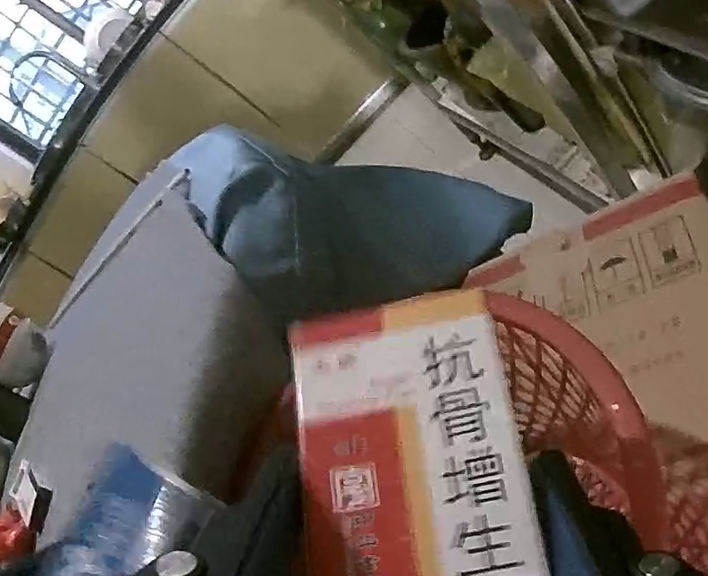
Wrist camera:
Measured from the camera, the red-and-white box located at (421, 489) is 10 cm away.
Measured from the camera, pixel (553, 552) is 9 cm away.
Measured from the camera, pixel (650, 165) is 53 cm away.
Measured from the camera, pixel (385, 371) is 12 cm away.
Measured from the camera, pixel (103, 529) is 29 cm away.
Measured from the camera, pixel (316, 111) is 168 cm away.
